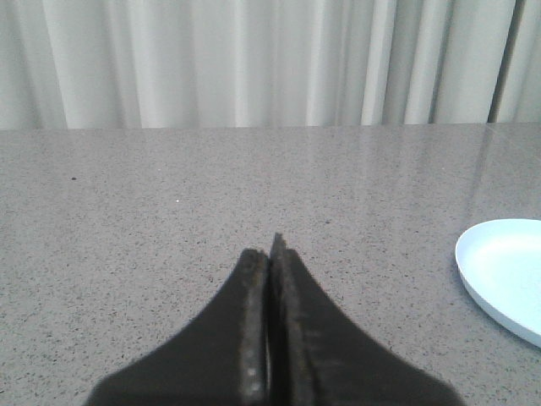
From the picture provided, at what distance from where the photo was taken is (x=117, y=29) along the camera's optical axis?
27.74 inches

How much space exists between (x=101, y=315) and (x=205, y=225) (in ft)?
0.510

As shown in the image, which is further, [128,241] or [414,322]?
[128,241]

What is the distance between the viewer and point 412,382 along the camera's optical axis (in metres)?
0.062

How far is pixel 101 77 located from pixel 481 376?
0.707 metres

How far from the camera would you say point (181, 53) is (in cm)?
72.6

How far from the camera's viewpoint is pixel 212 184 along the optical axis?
56.8 cm

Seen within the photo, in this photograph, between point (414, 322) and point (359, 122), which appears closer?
point (414, 322)

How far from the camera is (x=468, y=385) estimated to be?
29.1cm

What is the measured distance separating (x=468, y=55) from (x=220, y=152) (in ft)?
1.586

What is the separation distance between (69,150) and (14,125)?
175 mm

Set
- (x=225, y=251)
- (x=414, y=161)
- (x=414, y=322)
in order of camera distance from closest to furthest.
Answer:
(x=414, y=322)
(x=225, y=251)
(x=414, y=161)

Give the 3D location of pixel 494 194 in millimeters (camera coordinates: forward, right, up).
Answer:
(542, 290, -13)

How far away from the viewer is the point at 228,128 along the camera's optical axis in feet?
2.558

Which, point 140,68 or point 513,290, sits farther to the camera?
point 140,68

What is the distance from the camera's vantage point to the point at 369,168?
61.5 cm

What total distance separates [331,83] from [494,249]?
1.436 feet

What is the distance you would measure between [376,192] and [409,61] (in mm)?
337

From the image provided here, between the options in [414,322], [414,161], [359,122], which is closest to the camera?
[414,322]

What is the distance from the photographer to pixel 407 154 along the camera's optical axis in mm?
664

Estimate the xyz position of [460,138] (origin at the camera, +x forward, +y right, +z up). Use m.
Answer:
(0.725, 0.329, 0.080)

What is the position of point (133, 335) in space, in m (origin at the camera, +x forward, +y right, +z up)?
(0.331, -0.109, -0.120)

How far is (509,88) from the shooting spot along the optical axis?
2.562ft
